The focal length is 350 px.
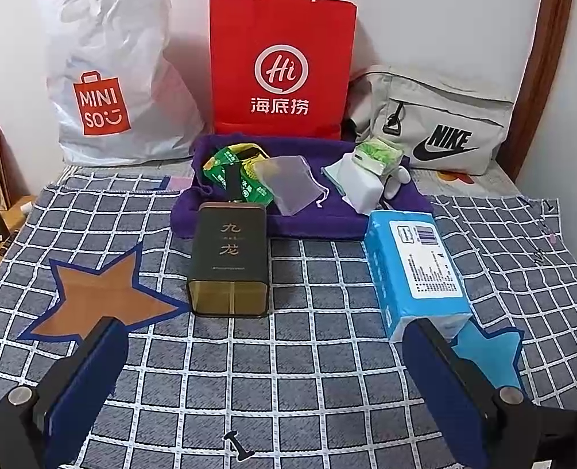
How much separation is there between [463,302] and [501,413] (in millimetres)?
306

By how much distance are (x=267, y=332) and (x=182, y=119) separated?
368 mm

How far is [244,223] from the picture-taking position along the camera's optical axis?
1.261 feet

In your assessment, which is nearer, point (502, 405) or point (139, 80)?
point (502, 405)

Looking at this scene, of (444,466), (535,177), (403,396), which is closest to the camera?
(444,466)

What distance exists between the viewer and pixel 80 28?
0.359m

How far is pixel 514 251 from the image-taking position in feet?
1.589

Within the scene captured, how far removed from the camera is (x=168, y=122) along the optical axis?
1.666 feet

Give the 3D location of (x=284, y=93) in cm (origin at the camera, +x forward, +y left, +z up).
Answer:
(54.6, 0.4, 23.0)

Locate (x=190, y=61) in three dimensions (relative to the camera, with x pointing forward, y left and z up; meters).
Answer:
(0.597, 0.184, 0.329)

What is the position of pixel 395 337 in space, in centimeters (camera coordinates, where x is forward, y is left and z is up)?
(35.4, -11.5, -11.0)

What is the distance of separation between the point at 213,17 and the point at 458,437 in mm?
559

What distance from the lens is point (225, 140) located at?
22.45 inches

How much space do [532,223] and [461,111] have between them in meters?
0.249

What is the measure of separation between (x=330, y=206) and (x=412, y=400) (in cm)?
29.6

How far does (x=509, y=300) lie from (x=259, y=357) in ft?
1.092

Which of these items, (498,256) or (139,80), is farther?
(498,256)

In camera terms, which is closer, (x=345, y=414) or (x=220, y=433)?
(x=220, y=433)

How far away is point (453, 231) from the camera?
1.620ft

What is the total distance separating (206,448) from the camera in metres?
0.258

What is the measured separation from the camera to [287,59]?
0.506m

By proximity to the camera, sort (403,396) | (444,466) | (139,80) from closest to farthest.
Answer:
(444,466) < (403,396) < (139,80)

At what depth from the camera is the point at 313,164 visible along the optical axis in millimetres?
591
